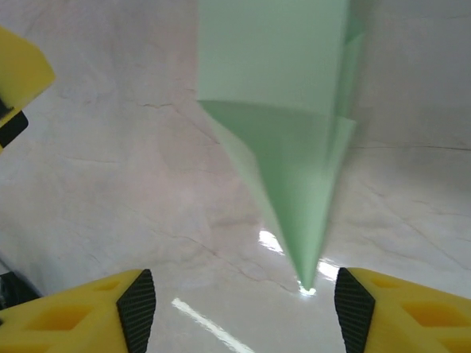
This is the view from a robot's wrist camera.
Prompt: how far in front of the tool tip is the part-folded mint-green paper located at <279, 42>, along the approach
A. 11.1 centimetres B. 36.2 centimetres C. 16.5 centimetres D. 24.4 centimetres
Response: A.

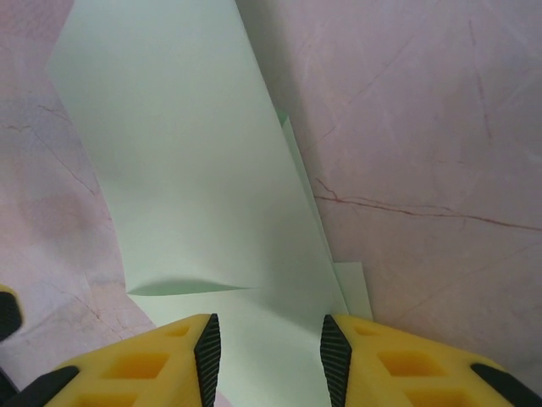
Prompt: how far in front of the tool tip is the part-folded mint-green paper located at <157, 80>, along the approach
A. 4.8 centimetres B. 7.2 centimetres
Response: A.

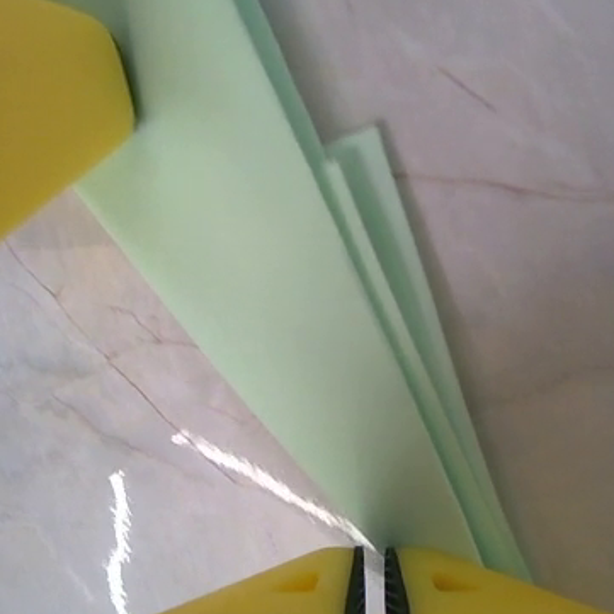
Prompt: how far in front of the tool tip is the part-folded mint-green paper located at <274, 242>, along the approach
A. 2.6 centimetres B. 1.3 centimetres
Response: B.

